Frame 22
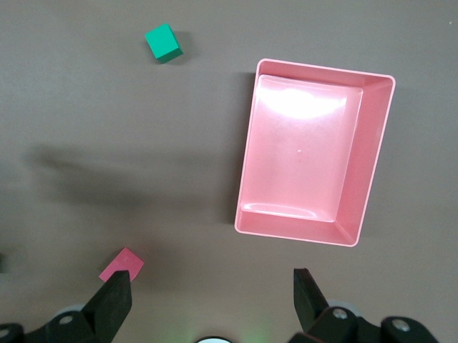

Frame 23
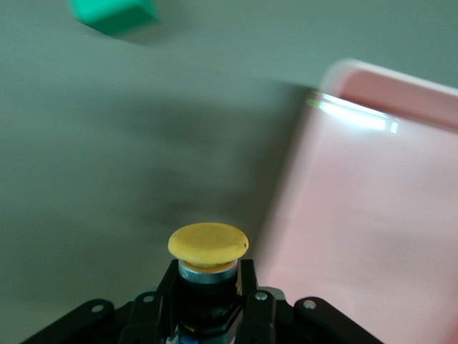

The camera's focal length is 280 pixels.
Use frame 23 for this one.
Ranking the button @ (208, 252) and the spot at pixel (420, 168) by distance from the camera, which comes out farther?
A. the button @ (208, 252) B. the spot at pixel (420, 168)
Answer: B.
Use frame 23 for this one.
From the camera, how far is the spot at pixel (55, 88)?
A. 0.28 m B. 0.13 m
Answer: A.
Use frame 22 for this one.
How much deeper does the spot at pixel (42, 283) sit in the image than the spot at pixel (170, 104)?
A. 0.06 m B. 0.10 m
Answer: B.
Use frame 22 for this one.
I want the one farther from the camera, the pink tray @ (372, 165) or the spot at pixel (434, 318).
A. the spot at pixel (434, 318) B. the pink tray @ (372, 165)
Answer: A.
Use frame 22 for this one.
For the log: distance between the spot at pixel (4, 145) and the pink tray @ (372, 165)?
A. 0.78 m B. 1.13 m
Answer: A.
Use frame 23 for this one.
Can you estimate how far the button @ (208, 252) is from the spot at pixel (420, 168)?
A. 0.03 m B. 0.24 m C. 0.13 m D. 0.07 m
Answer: B.
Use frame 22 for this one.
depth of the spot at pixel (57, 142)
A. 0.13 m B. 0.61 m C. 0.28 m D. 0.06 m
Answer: B.
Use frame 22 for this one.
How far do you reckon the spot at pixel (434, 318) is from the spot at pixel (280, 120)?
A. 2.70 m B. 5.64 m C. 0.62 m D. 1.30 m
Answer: C.
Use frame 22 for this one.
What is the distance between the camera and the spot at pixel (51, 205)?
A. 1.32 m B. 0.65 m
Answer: B.
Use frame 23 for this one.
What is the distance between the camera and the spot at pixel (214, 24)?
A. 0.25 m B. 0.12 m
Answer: A.
